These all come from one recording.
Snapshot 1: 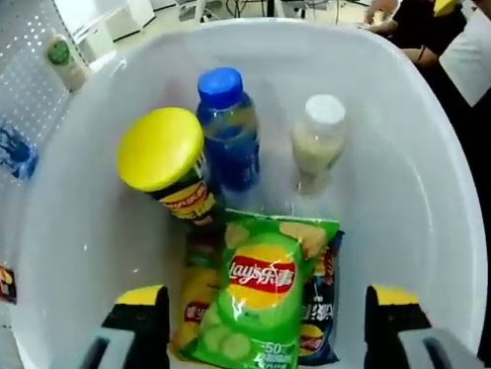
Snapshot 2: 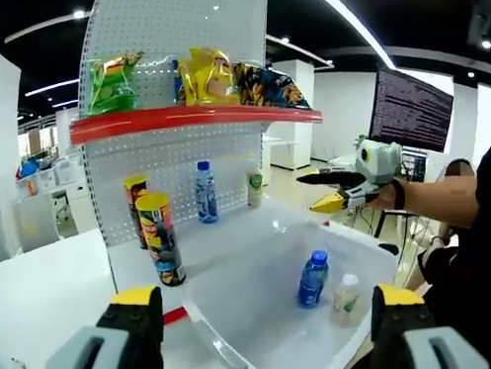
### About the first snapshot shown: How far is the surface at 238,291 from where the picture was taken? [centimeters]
16.6

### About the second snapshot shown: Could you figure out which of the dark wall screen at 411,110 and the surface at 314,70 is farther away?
surface at 314,70

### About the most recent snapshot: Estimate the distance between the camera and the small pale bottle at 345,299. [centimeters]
39.7

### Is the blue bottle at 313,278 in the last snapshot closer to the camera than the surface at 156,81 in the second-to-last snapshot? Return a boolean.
false

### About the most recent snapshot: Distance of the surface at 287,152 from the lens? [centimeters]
462.2

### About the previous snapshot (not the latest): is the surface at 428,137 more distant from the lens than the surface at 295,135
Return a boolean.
false

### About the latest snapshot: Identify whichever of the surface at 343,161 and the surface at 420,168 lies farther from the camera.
surface at 343,161

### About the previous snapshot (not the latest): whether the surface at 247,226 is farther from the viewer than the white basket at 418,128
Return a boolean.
true

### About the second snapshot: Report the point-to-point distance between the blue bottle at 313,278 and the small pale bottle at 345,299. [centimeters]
9.8

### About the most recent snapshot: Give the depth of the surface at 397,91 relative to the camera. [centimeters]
67.2

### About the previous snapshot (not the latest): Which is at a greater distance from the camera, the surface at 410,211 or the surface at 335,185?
surface at 335,185

